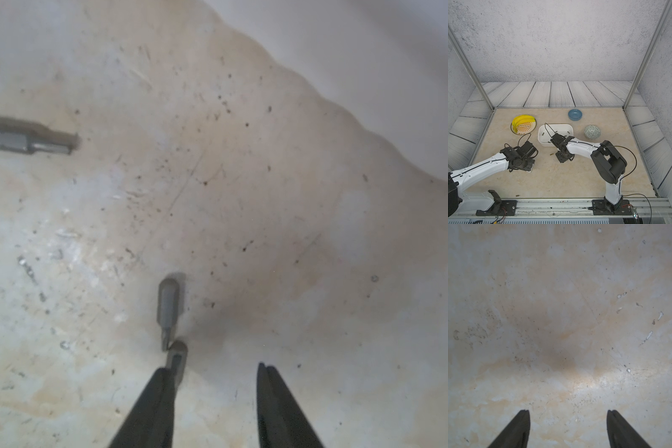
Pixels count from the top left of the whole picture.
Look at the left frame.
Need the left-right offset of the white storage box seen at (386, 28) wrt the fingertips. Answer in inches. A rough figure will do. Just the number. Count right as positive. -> +2
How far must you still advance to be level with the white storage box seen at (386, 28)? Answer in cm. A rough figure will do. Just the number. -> 3
